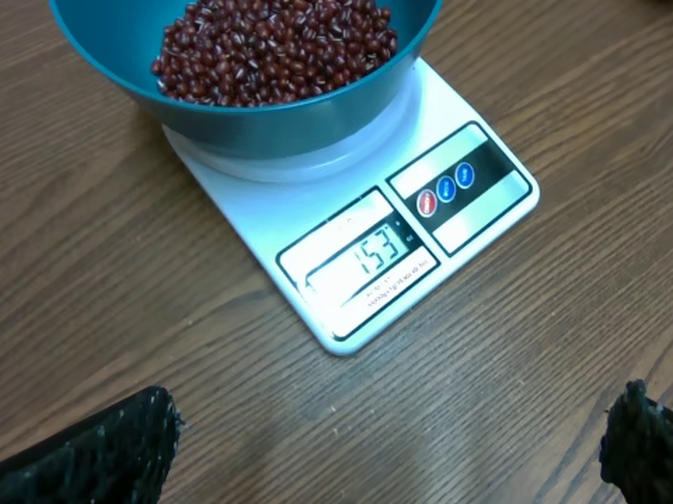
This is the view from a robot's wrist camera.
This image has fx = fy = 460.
Exercise: find the lateral displacement from the fingertips to the scale at column 365, row 216. (Unit: mm) Reply in plain English. The side offset from the fingertips to the scale at column 365, row 216 works out to 18 millimetres to the left.
fingers to the bowl at column 112, row 28 how far
(Unit: mm) Reply in plain English. The bowl at column 112, row 28 is located 222 millimetres from the end effector's fingertips.
After a 300 millimetres push forward along its pointing axis, is the end effector still shy of the scale at column 365, row 216? Return a boolean. False
